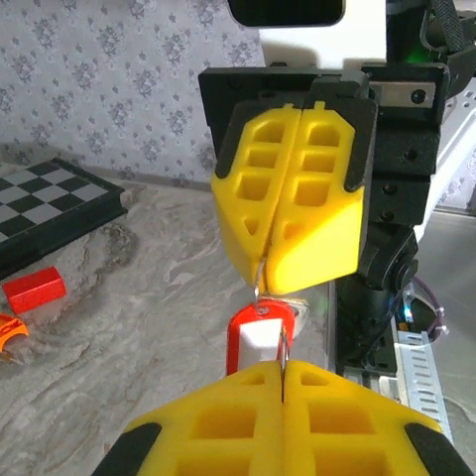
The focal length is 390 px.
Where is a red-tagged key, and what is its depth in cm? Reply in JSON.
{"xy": [254, 334], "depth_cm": 11.7}
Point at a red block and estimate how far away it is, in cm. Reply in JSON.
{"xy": [29, 292], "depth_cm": 45.7}
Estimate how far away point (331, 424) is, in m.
0.072
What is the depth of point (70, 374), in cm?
40.6
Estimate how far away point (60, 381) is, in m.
0.399
